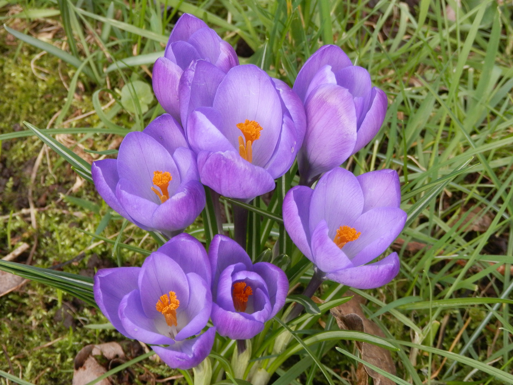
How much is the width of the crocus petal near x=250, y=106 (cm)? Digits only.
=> 2.5
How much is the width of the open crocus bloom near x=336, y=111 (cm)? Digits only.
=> 3.3
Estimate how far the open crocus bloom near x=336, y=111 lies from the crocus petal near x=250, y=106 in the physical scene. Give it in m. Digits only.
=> 0.036
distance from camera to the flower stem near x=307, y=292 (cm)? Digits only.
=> 30.1
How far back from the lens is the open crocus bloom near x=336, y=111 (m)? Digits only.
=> 0.275
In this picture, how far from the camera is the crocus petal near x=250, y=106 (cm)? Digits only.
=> 28.6
